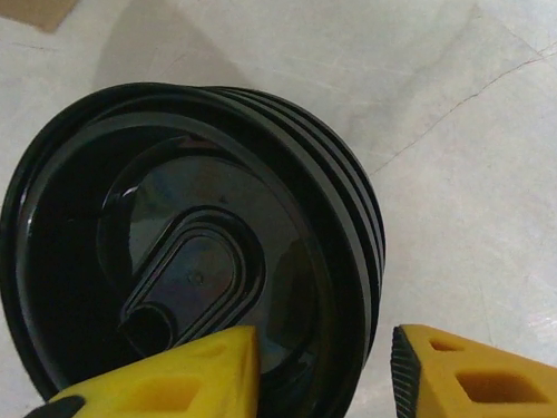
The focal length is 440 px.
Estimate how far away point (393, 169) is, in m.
0.14
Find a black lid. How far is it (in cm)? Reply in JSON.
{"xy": [173, 215], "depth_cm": 10.9}
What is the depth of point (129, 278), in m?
0.12
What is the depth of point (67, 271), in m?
0.11
